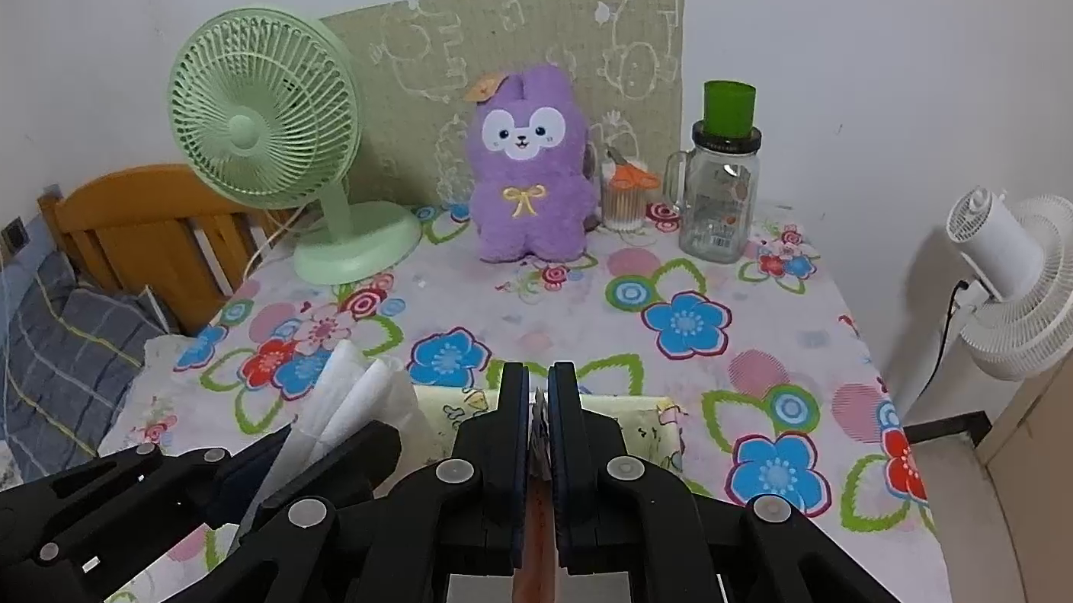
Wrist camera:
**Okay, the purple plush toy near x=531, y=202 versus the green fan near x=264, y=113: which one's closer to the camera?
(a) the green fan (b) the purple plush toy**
(a) the green fan

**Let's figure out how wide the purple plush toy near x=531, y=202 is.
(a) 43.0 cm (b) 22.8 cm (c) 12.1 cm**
(c) 12.1 cm

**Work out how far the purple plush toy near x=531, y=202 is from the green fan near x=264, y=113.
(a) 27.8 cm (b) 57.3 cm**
(a) 27.8 cm

